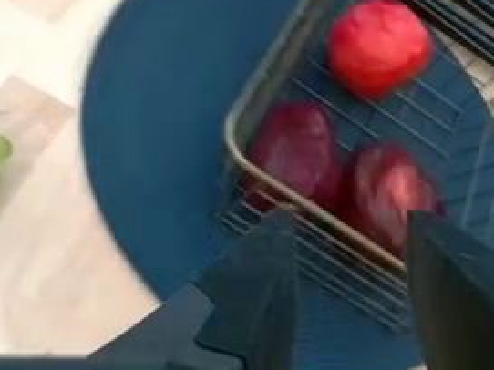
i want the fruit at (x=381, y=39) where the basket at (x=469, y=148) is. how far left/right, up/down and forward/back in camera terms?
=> right: 0.093 m, down: 0.087 m and forward: 0.085 m
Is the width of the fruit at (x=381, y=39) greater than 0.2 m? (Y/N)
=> N
